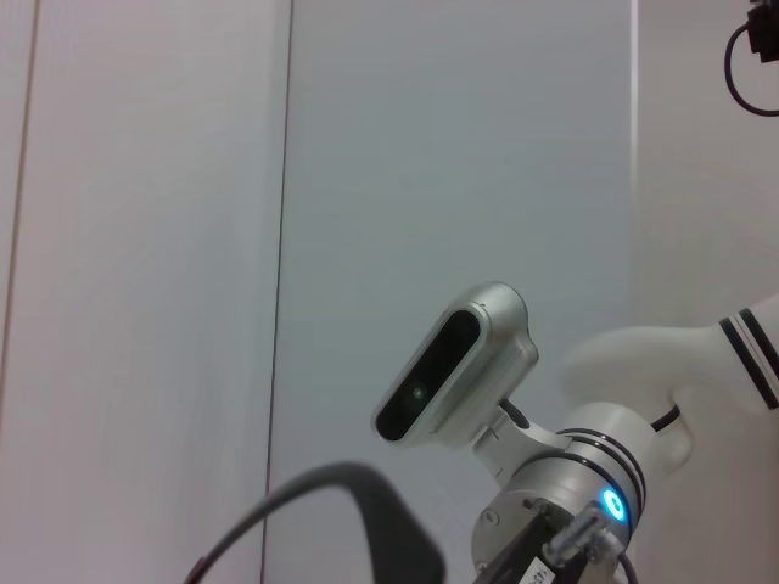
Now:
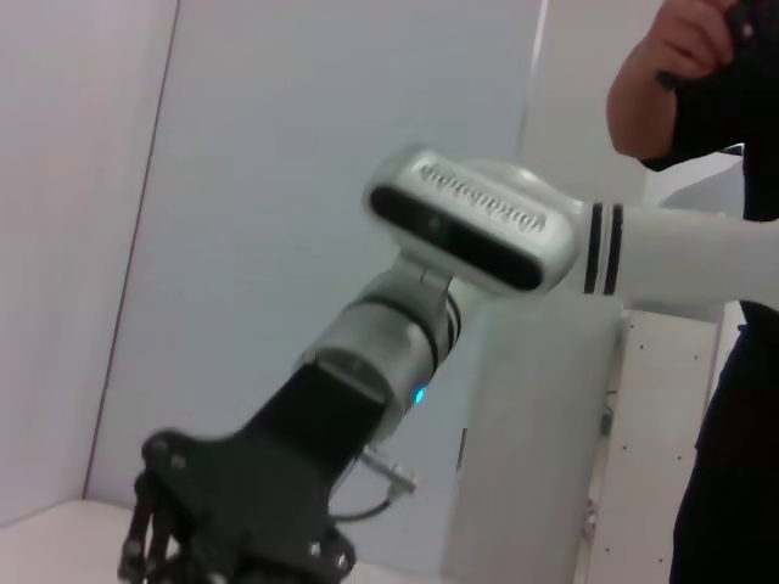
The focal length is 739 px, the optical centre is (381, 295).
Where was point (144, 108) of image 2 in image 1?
[267, 224]
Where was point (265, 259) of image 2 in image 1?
[397, 345]
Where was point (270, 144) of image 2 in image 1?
[386, 235]
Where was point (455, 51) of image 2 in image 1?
[551, 113]
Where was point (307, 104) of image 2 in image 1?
[414, 191]
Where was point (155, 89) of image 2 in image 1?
[275, 205]
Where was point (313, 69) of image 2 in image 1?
[415, 158]
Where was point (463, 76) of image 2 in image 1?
[563, 134]
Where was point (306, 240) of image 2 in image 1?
[433, 320]
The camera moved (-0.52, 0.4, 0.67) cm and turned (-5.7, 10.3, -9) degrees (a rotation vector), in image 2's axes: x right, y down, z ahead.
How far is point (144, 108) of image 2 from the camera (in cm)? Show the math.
In image 1: (267, 224)
Lens distortion: small
With the camera's turn undone = (267, 224) rotated by (5.7, -10.3, 9) degrees = (142, 115)
Shift in y = 115 − 108 = 7 px, too small to triangulate
Depth ≈ 79.6 cm
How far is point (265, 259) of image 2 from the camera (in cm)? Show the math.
In image 1: (397, 345)
Lens distortion: small
With the camera's turn undone = (397, 345) rotated by (5.7, -10.3, 9) degrees = (261, 263)
Shift in x = 261 − 265 = -4 px, too small to triangulate
Depth ≈ 80.2 cm
